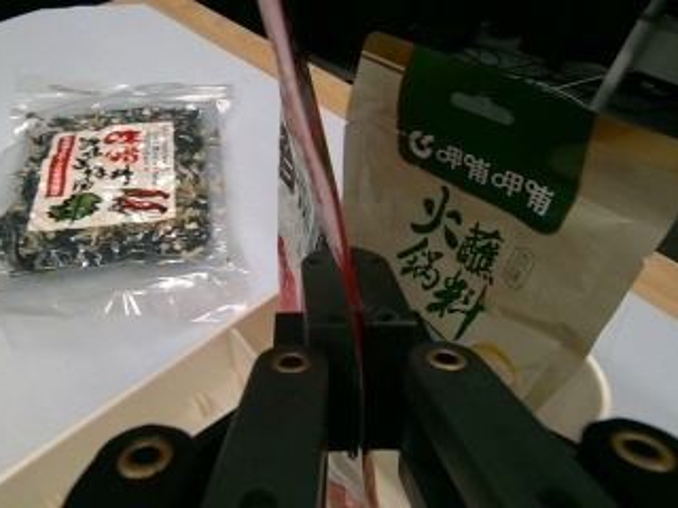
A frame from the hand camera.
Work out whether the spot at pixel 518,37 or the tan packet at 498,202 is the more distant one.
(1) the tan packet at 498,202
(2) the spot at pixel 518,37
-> (2) the spot at pixel 518,37
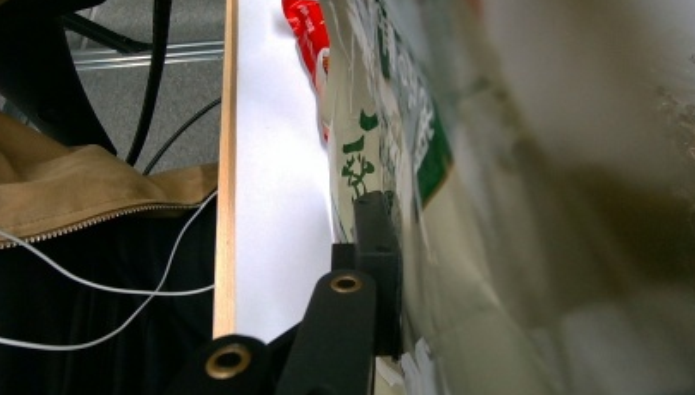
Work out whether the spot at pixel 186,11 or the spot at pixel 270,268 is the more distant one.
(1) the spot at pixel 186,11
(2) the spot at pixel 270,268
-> (1) the spot at pixel 186,11
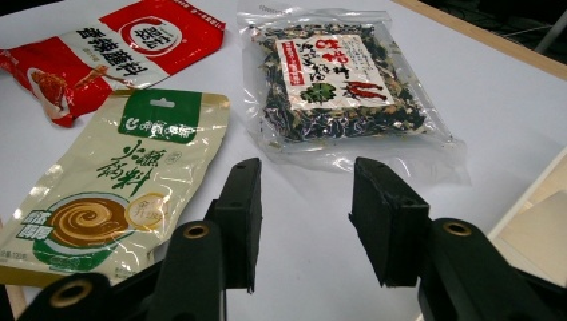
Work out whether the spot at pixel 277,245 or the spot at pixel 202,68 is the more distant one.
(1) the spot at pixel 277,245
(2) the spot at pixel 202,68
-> (2) the spot at pixel 202,68
